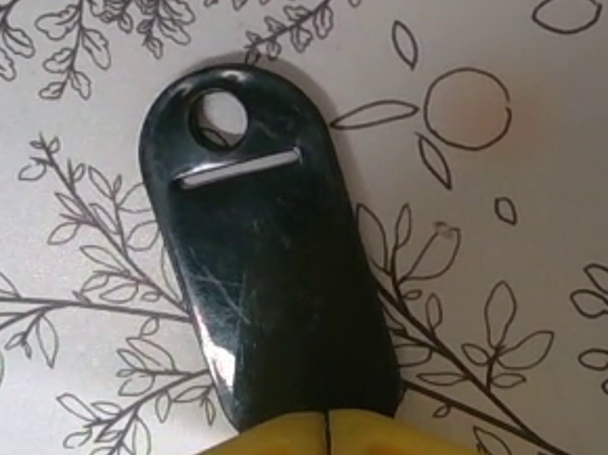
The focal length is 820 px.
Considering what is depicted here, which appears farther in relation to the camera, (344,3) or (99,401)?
(99,401)

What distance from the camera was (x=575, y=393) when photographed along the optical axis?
0.094 m

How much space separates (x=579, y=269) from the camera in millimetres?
89

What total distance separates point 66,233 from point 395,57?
46mm

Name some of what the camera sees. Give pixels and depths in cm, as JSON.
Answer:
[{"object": "black key", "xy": [265, 267], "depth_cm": 9.5}]

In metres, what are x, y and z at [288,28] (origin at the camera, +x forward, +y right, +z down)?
(0.086, -0.002, -0.021)

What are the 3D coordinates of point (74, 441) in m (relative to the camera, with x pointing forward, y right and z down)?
(0.112, -0.030, 0.028)

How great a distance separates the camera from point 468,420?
0.322 feet

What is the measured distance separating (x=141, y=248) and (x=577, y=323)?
0.051m

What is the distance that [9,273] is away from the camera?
0.344ft

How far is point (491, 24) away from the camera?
0.081 meters

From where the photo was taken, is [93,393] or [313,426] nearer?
[313,426]

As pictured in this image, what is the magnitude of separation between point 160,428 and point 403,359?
34mm

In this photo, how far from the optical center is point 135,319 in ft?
0.339

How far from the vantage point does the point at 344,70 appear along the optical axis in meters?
0.086

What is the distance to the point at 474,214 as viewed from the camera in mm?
89

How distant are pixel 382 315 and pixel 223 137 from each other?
0.089 ft

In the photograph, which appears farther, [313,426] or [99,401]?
[99,401]
